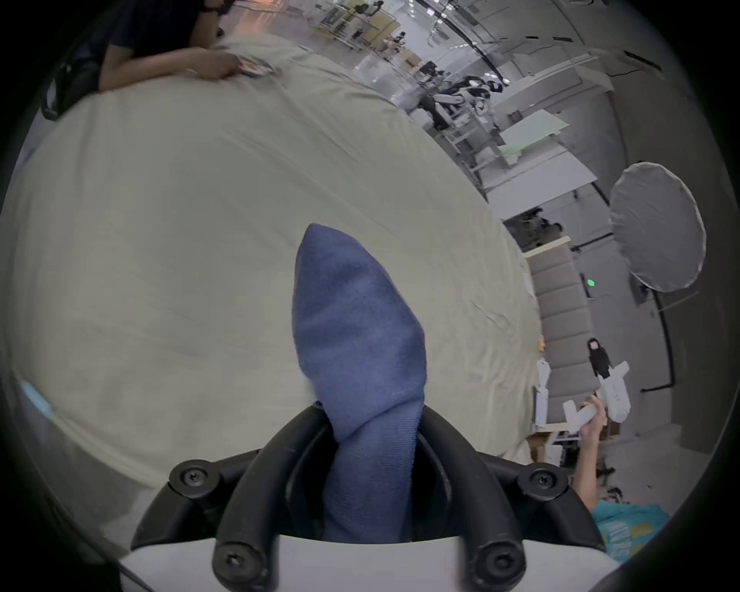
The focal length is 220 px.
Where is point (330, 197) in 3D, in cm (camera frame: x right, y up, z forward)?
(-5.4, 13.6, 27.6)

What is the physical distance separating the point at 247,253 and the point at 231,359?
3.92 inches

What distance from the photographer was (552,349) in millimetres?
973

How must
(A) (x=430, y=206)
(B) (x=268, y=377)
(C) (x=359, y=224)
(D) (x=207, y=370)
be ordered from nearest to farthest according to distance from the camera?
(D) (x=207, y=370)
(B) (x=268, y=377)
(C) (x=359, y=224)
(A) (x=430, y=206)

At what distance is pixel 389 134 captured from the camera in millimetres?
477

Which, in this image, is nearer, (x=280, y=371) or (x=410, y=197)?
(x=280, y=371)

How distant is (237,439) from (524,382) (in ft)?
2.824

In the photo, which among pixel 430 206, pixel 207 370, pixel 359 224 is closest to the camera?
pixel 207 370

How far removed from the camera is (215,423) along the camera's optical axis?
0.127m

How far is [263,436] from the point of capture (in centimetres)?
14.9

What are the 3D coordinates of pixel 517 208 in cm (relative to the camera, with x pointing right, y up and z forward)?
(203.5, 122.9, 244.7)

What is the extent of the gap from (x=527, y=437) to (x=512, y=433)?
26.1 cm

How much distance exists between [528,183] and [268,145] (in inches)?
142.98

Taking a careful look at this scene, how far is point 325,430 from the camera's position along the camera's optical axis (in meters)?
0.074

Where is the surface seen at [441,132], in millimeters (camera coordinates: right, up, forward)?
(1229, 2843, 2971)

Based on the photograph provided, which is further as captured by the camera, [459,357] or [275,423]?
[459,357]

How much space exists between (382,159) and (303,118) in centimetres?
18.3

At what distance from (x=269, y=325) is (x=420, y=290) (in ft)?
0.777

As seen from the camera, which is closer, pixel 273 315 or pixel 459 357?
pixel 273 315

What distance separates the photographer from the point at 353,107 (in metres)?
0.414

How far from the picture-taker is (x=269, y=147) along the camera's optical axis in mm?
230

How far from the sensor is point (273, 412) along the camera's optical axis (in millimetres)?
162

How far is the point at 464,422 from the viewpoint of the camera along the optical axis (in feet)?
1.102
